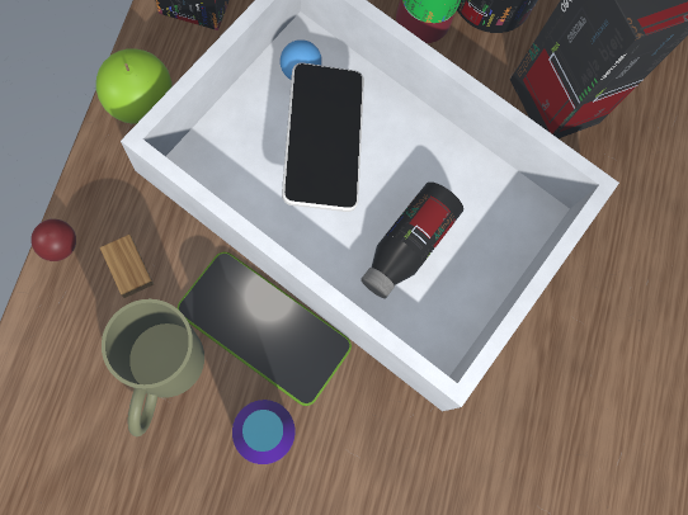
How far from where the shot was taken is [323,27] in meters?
0.793

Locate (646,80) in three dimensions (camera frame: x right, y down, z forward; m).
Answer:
(0.330, -0.193, 0.817)

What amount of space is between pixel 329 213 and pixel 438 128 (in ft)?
0.487

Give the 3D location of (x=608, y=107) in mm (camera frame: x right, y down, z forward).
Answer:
(264, -150, 748)

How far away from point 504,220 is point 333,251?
17.8cm

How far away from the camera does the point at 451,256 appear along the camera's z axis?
0.744 m

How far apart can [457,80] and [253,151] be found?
0.700ft

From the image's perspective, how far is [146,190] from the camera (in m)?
0.735

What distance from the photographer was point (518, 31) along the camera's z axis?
0.818 meters

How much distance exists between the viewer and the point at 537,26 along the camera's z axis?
2.697ft

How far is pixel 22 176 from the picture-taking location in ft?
4.977

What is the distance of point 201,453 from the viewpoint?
2.229 ft

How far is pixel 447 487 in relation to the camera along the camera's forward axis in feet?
2.270

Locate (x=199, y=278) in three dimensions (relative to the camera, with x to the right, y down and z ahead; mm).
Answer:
(-137, 20, 711)

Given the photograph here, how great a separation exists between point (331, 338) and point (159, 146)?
0.246 metres

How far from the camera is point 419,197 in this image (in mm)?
718

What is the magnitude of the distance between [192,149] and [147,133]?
0.080 m

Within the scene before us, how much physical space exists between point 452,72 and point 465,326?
24.4cm

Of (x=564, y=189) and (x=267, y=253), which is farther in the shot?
(x=564, y=189)
